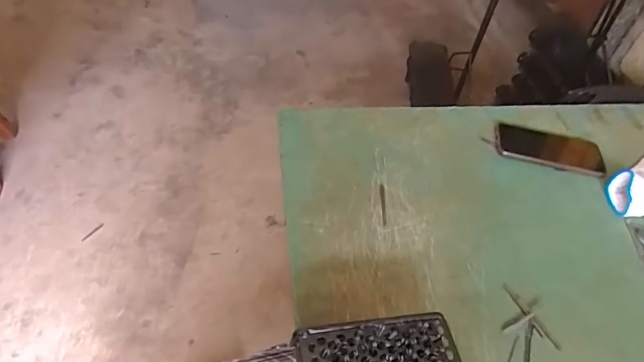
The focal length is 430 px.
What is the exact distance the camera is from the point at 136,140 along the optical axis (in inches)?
58.59

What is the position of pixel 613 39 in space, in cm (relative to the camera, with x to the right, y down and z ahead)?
(90.9, -44.1, 133.1)

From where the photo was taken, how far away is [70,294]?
1109mm

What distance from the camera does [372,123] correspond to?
27.08 inches

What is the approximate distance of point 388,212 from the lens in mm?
578

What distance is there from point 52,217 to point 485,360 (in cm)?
130.0

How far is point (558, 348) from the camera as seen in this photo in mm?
473

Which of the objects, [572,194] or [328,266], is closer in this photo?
[328,266]

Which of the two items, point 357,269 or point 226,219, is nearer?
point 357,269

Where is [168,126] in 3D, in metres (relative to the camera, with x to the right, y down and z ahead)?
(-0.556, -0.199, 1.547)

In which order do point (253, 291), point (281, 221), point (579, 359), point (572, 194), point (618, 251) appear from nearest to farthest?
point (579, 359)
point (618, 251)
point (572, 194)
point (253, 291)
point (281, 221)

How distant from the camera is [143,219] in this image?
126.8 centimetres

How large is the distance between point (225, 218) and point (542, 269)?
37.15 inches

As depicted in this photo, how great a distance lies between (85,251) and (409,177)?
97.4 centimetres

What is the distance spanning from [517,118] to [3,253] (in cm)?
130.9

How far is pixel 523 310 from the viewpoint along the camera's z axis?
0.502 meters

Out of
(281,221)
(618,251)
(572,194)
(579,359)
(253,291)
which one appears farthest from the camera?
(281,221)

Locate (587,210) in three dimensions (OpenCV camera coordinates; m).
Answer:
(0.387, 0.043, 0.620)

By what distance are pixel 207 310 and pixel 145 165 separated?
1.879ft

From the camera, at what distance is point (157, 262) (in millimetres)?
1172

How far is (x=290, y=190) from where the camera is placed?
0.595 meters

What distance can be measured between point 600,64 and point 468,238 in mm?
1111
